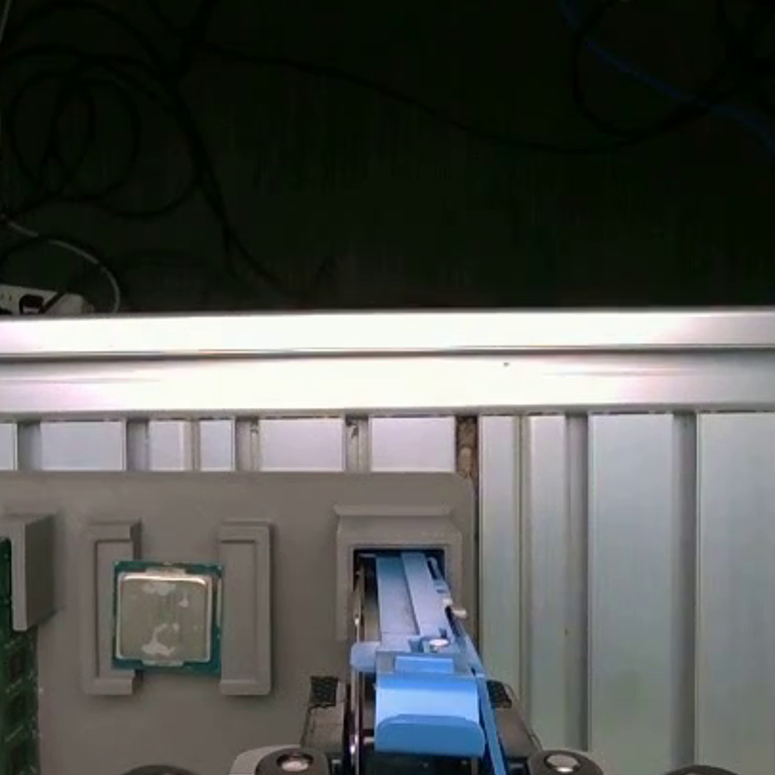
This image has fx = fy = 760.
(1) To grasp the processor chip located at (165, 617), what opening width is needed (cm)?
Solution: ~3.7 centimetres
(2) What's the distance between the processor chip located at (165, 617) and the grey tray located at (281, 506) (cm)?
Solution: ~5.4 centimetres
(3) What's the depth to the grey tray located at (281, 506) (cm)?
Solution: ~26.6 centimetres
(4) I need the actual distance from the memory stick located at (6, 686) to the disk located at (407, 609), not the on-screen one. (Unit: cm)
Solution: ~15.4 centimetres
